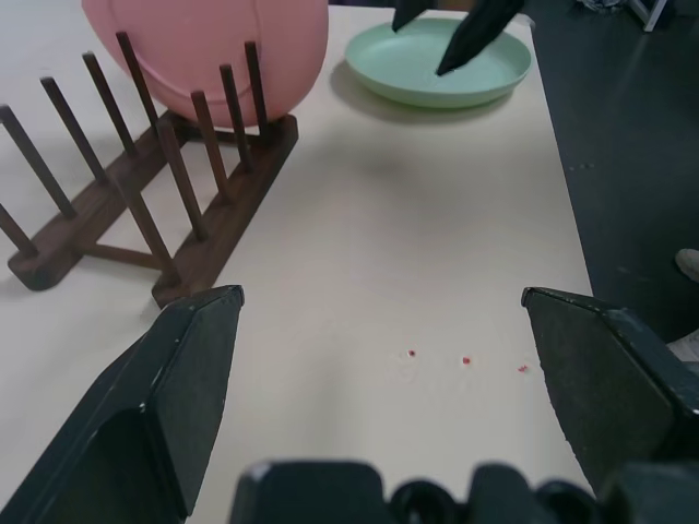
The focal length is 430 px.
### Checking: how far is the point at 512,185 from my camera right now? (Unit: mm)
326 millimeters

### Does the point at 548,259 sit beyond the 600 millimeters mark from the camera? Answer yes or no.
no

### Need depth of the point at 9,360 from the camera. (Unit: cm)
22.9 centimeters

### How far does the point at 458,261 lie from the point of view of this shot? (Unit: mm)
274 millimeters

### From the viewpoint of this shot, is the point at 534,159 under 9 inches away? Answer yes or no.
no

